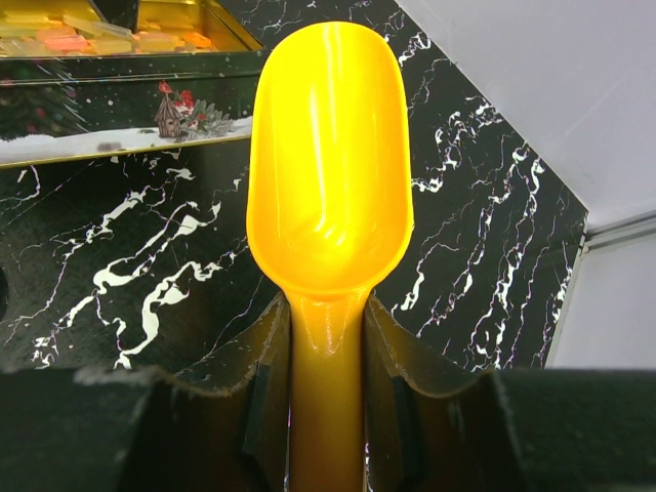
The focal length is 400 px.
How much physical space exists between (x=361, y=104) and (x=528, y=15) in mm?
462

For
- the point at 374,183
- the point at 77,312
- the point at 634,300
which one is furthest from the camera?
the point at 634,300

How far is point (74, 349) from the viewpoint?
11.22 inches

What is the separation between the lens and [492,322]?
477 millimetres

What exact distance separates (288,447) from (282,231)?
7.4 cm

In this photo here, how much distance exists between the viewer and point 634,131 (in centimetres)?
52.4

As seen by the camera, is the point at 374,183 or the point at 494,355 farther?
the point at 494,355

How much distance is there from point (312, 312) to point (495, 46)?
0.558 meters

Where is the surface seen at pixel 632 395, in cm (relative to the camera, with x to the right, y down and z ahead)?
(2.5, 1.2, 3.3)

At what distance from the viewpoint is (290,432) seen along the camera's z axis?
0.120m

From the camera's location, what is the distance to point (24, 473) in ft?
0.110

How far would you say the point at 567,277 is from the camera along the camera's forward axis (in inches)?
22.34

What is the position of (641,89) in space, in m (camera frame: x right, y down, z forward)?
(0.379, -0.197, 0.487)

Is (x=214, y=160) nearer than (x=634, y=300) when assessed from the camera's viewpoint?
Yes

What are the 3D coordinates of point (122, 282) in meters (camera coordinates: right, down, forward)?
(-0.163, 0.025, 0.311)

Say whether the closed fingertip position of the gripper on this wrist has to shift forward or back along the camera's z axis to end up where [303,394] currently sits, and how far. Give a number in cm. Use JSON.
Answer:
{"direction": "back", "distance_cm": 2.9}

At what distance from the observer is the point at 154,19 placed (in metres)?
0.334

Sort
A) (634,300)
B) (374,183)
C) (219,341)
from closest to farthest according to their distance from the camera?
(219,341) → (374,183) → (634,300)

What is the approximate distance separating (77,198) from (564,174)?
2.124 feet

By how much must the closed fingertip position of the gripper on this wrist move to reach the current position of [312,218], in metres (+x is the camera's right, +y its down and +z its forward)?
(-0.006, -0.032, 0.007)

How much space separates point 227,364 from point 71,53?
318 millimetres

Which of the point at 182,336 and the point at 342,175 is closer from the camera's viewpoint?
the point at 342,175

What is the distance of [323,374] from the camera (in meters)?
0.121

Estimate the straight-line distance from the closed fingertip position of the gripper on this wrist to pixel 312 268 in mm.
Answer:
15

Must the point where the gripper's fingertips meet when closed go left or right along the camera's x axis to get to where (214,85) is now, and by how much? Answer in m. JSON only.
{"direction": "left", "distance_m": 0.067}

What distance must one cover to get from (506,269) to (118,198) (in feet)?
1.466

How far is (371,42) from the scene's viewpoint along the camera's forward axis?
16.4 centimetres
